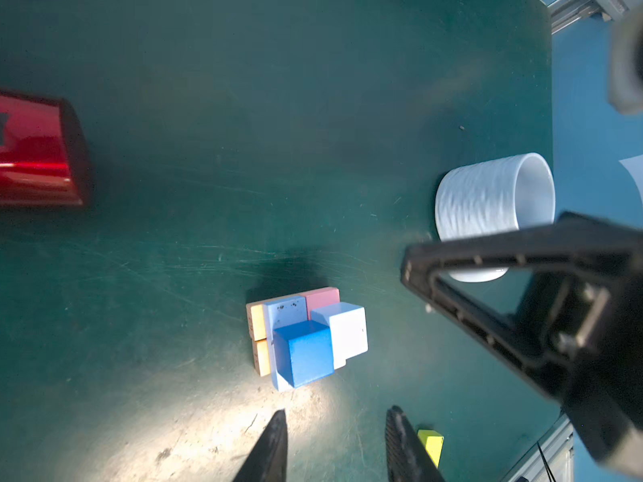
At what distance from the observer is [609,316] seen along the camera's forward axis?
0.292ft

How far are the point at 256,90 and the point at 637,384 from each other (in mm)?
254

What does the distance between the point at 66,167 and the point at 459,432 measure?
443 mm

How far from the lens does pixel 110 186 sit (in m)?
0.171

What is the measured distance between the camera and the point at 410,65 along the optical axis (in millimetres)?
300

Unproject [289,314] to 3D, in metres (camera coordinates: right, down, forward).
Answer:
(-0.022, 0.050, 0.192)

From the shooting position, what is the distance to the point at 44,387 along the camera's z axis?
0.494 ft

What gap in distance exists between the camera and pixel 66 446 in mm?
153

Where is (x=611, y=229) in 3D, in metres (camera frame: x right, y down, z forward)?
(0.108, -0.004, 0.096)

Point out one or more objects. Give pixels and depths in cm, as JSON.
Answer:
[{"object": "mug", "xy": [494, 200], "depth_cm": 25.2}]

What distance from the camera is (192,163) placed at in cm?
19.3

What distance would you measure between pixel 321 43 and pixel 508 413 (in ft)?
1.712

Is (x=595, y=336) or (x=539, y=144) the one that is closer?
(x=595, y=336)

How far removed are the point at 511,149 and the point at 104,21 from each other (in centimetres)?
46.8

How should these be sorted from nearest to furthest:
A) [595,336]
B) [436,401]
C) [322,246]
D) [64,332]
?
[595,336]
[64,332]
[322,246]
[436,401]

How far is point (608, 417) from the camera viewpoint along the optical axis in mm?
83

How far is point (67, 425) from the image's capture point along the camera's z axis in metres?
0.154

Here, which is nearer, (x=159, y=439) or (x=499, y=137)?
(x=159, y=439)
